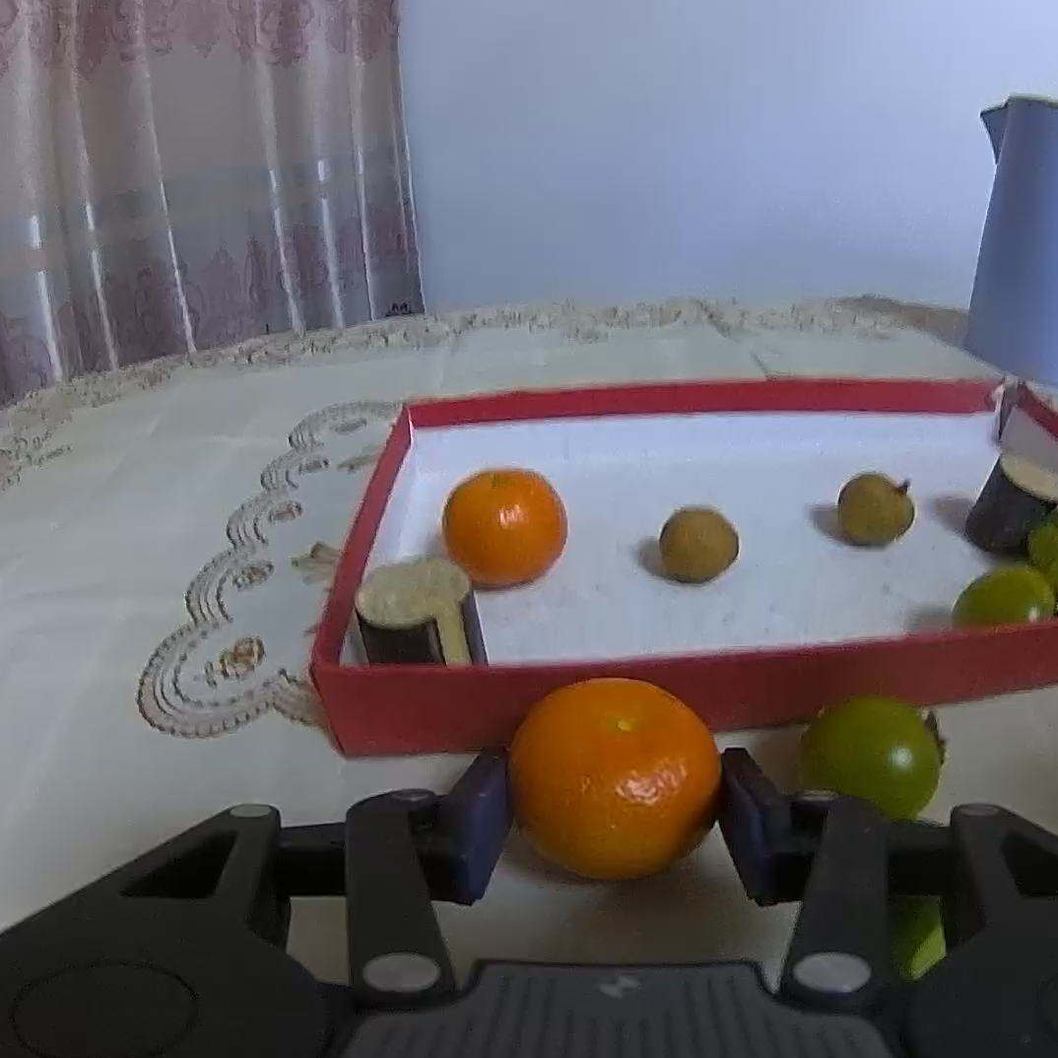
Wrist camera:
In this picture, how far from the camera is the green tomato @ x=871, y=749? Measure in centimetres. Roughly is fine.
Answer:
16 cm.
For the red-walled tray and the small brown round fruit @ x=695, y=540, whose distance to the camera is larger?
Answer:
The small brown round fruit.
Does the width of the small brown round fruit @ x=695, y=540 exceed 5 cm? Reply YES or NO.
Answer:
NO.
